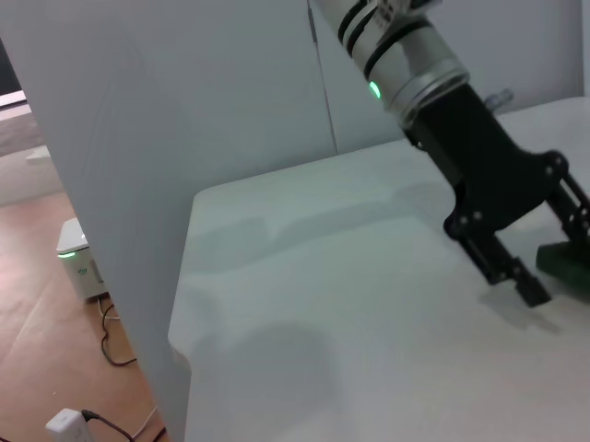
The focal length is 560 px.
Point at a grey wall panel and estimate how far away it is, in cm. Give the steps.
Pixel: (166, 139)
Edge pixels: (82, 225), (329, 119)
Size in the image = √((329 − 82)² + (225 − 119)²) = 269 px
Real size ≈ 35.9 cm
Depth = focal length × real size ÷ size in the image = 560 × 35.9 ÷ 269 = 74.7 cm
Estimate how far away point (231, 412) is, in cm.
35.1
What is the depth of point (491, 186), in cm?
34.5
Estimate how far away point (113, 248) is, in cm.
77.4
